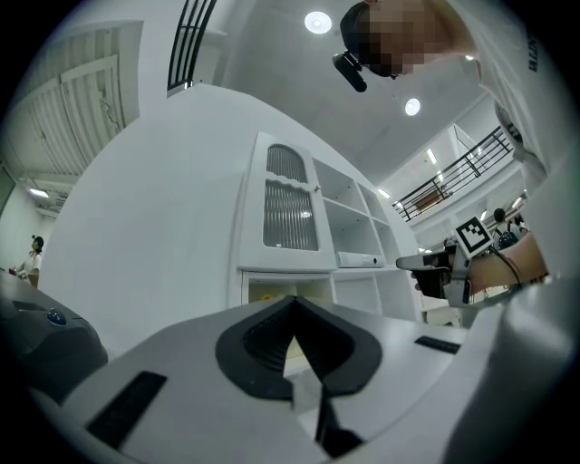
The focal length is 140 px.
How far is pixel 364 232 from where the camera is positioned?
751 millimetres

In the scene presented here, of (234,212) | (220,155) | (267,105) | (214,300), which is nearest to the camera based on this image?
(214,300)

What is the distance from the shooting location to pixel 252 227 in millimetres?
350

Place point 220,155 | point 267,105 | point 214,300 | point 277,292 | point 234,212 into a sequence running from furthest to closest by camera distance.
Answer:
point 267,105 → point 220,155 → point 234,212 → point 277,292 → point 214,300

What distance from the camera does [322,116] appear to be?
3721 mm

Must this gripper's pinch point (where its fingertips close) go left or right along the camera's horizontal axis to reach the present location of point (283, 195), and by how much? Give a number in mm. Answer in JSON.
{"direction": "left", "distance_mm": 37}

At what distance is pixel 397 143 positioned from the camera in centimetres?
387.9

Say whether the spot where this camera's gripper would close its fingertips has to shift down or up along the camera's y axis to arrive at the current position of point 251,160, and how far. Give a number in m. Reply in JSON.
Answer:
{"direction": "up", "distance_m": 0.314}

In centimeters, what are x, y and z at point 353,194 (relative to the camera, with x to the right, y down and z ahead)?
(42.0, -24.7, 86.6)

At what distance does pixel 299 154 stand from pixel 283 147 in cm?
8.9

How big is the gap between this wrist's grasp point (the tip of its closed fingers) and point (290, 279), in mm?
268

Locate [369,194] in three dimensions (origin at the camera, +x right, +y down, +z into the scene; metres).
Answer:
(0.626, -0.295, 1.004)

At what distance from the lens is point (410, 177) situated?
5086 millimetres

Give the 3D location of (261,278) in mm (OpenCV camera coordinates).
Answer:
(-74, 117, 321)

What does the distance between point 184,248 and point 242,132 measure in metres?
1.023

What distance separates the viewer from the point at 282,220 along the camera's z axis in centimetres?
41.1

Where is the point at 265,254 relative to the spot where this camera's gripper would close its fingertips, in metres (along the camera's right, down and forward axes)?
(-0.072, 0.005, 0.226)

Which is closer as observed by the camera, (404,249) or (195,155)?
(195,155)

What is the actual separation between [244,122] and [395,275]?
1782mm

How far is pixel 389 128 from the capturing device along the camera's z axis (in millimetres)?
3548

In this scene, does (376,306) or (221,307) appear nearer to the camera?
(221,307)

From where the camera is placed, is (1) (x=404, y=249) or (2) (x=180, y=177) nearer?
(2) (x=180, y=177)

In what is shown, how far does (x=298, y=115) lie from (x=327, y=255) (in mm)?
5110

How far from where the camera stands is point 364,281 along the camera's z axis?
0.872m

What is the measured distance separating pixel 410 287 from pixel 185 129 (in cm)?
190.0

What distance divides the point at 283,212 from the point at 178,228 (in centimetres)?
45.1

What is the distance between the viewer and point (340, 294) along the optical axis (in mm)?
721
